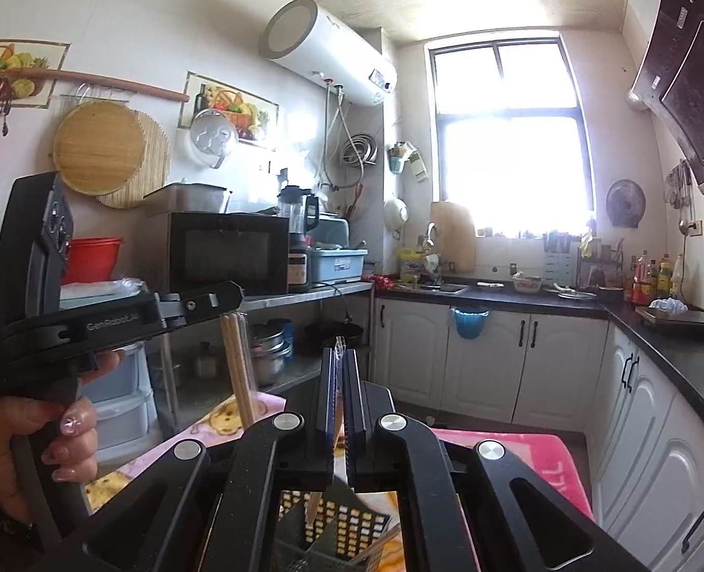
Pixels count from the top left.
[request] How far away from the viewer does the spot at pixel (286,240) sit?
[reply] Around 1.01 m
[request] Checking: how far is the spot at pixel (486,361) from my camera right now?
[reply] Around 1.45 m
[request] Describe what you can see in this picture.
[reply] You are looking at a home kitchen with a window, cupboards, a dark countertop and a metal shelf holding a microwave and a blender, while black gripper jaws reach over a perforated basket on a table with a colourful cover.
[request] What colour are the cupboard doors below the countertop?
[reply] The cupboard doors are white.
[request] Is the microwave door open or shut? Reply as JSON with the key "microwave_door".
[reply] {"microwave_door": "shut"}
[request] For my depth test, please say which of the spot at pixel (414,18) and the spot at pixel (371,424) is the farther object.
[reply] The spot at pixel (414,18)
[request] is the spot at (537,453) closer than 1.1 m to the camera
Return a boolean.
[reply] True
